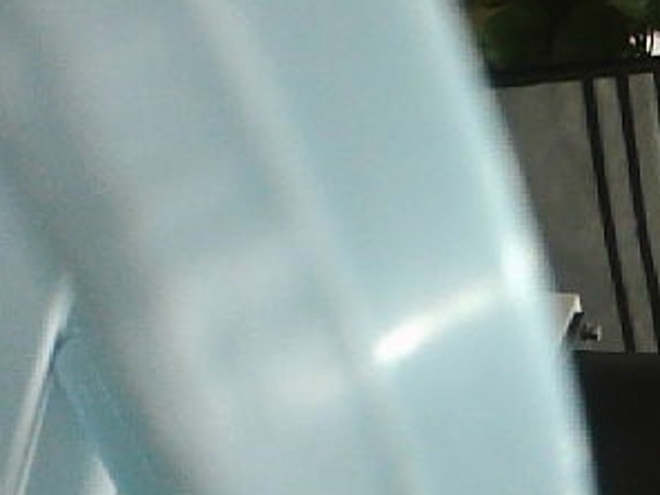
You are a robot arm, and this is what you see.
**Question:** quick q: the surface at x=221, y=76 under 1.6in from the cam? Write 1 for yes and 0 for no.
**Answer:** 0

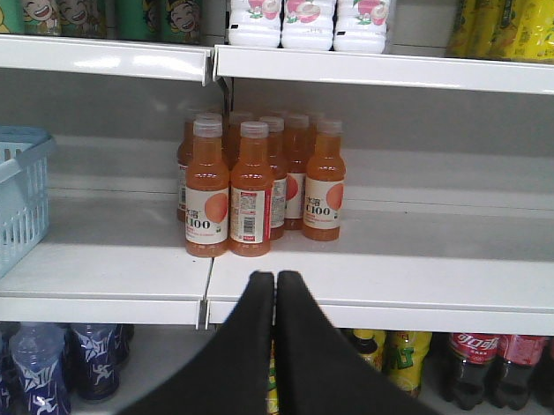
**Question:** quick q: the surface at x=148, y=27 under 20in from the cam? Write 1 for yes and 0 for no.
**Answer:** 0

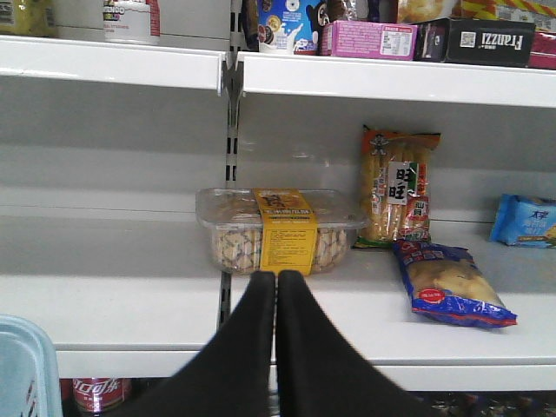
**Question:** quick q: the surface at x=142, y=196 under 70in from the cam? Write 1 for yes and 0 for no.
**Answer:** 1

